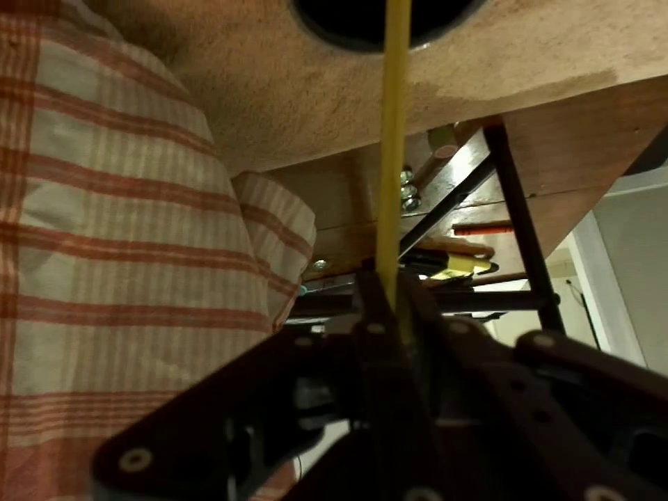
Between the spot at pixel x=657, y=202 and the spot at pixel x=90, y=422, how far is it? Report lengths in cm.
Around 252 cm.
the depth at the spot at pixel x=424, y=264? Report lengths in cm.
The spot at pixel x=424, y=264 sits about 66 cm away.
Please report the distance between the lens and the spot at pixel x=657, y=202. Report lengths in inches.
89 in or so.
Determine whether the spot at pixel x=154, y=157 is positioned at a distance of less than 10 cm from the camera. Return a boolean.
False
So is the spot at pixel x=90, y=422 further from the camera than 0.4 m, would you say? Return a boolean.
False
